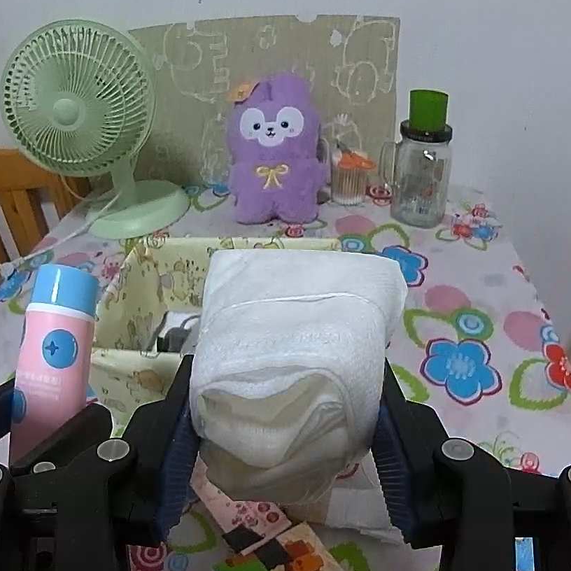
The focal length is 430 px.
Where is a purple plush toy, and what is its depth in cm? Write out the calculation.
Pixel: (278, 160)
Opposite edges: (229, 151), (318, 147)
Size in the image = sqrt((318 - 229)^2 + (151 - 147)^2) = 89 px
Actual size: about 12.8 cm
Distance = focal length * actual size / size in the image = 430 * 12.8 / 89 = 61.8 cm
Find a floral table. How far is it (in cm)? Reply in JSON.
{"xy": [484, 325], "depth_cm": 42.2}
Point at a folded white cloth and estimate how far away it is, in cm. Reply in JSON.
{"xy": [294, 352], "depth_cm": 9.6}
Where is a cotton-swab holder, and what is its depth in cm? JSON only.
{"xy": [350, 181], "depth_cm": 63.5}
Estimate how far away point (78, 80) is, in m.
0.437
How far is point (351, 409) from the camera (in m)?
0.094
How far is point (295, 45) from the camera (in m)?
0.603
